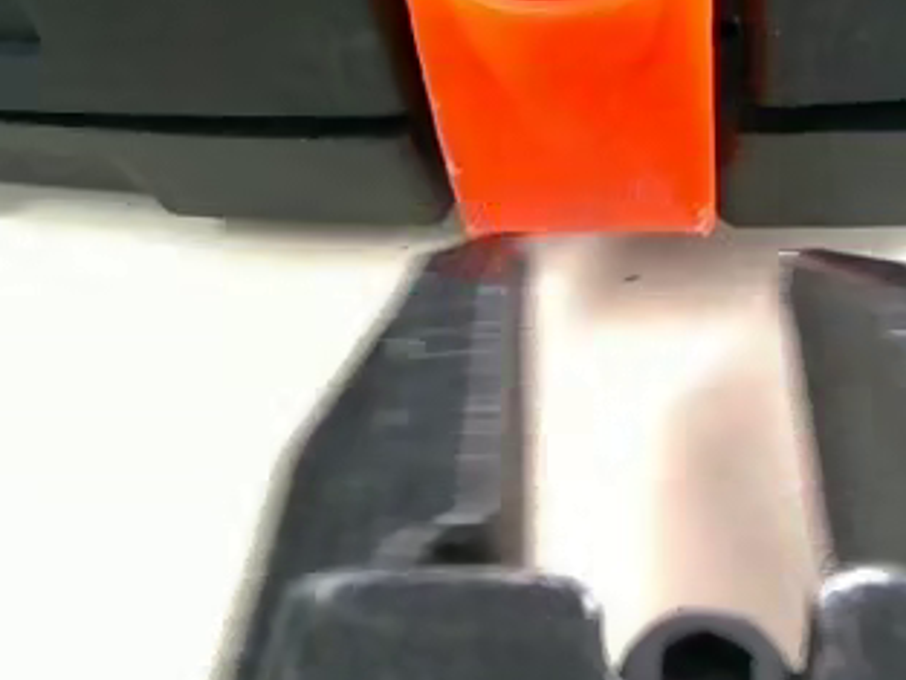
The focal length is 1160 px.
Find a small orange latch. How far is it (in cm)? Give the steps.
Pixel: (565, 79)
Edges: (423, 78), (716, 68)
Size in pixels = sqrt((716 - 423)^2 + (78 - 68)^2) = 293 px
True size ≈ 2.5 cm
Distance from the camera = focal length * true size / size in pixels = 1160 * 2.5 / 293 = 9.9 cm
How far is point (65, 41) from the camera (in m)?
0.114
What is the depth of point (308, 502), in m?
0.066
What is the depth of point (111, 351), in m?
0.142
